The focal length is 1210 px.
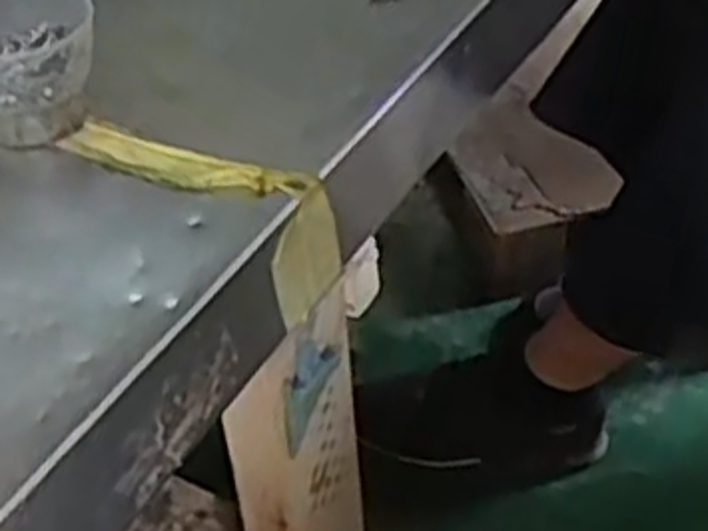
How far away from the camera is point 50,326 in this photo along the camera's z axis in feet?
1.420

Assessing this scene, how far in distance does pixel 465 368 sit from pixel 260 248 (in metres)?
0.770

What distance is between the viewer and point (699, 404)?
1.277 meters

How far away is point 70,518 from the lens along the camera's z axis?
0.397 meters

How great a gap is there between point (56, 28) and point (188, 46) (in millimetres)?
70

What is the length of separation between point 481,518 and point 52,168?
76.1cm

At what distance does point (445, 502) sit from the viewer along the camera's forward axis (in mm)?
1178

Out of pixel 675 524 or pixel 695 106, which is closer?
pixel 695 106

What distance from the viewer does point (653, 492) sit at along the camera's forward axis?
47.03 inches

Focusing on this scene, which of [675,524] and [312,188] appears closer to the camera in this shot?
[312,188]

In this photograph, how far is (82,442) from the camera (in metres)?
0.398

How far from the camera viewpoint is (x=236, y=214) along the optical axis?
1.542 feet

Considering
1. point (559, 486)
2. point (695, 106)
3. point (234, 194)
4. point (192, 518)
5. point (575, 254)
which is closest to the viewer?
point (234, 194)

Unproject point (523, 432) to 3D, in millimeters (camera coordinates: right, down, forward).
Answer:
(166, 163, 1181)

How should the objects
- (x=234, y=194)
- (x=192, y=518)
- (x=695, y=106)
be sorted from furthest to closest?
(x=192, y=518), (x=695, y=106), (x=234, y=194)

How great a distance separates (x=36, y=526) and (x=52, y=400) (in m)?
0.043

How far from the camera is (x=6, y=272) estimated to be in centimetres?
45.5

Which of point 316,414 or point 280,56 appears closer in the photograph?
point 280,56

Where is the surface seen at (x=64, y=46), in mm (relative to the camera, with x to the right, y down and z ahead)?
(-120, -91, 508)

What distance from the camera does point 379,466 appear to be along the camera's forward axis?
1200 millimetres

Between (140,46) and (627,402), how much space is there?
855mm

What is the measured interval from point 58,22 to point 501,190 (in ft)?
3.029

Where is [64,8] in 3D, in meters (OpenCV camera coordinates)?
(-0.121, -0.107, 0.512)
